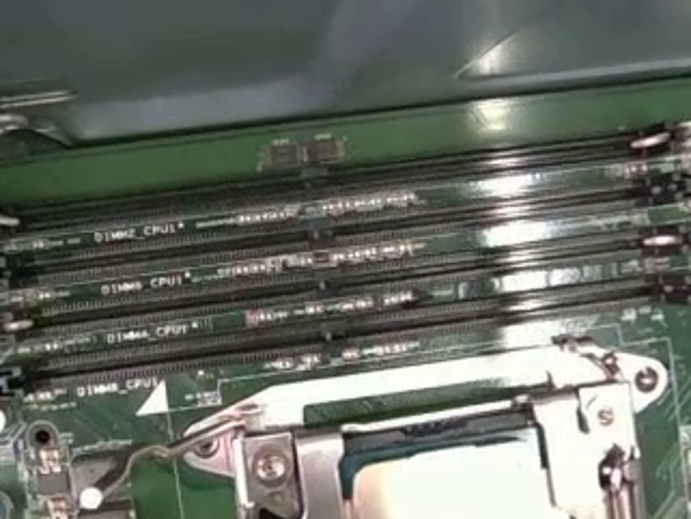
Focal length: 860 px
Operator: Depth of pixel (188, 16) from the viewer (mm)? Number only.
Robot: 109
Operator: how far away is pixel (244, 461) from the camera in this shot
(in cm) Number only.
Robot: 16.9
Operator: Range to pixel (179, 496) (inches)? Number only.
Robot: 6.7
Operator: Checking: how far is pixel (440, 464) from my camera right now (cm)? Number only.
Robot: 17.1
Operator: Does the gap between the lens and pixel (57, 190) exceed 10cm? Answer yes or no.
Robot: yes
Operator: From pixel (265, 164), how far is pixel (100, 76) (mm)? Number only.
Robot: 46
